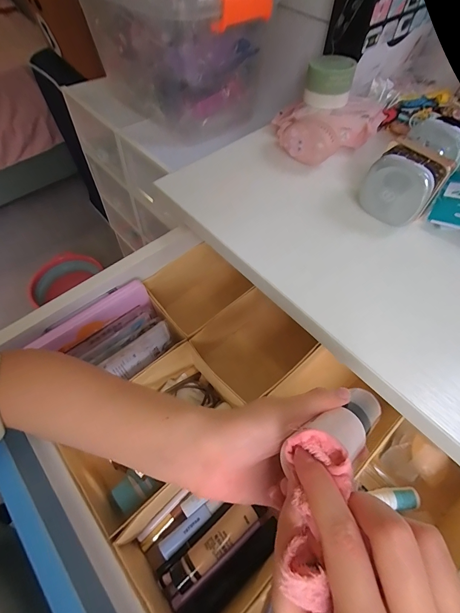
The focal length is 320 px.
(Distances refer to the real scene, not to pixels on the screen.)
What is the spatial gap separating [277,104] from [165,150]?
0.221 m

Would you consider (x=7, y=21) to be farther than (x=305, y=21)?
Yes

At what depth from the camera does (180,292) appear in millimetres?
519

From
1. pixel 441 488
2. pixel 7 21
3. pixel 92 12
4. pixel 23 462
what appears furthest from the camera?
pixel 7 21

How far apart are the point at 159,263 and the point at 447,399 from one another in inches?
15.21

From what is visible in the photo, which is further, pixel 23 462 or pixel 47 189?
pixel 47 189

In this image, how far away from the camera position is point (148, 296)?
0.430m

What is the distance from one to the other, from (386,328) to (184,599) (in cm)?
36.9

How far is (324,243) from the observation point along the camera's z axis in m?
0.455

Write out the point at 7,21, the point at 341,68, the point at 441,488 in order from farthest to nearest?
the point at 7,21 > the point at 341,68 > the point at 441,488

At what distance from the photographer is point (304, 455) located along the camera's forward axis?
169 mm

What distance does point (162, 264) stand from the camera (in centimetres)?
45.2

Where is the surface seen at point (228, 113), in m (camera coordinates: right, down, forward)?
(-0.004, -0.339, 0.549)

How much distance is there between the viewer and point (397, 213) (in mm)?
373

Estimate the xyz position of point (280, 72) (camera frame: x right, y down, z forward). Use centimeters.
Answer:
(8.4, -39.5, 52.9)

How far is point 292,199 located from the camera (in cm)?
46.0

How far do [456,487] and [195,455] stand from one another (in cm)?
36.1

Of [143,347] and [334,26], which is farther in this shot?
[334,26]

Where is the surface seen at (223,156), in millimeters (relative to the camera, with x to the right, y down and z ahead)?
(-9, -221, 460)

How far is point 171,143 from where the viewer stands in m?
0.557

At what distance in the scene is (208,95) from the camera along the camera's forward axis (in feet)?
1.674

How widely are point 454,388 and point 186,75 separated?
545 mm

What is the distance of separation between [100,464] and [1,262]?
1.601m
